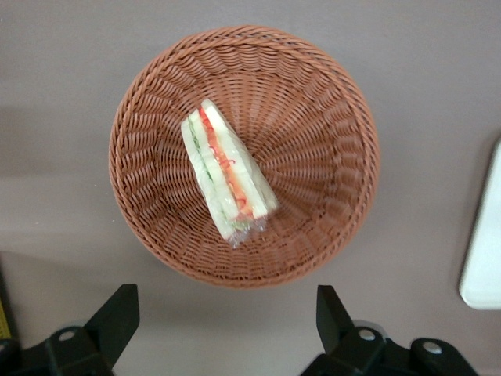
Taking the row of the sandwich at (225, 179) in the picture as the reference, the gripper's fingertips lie below it.
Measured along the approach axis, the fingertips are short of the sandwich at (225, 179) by 13cm.
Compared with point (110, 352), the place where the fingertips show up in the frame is higher.
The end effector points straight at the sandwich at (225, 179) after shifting 1cm left and 4cm up.
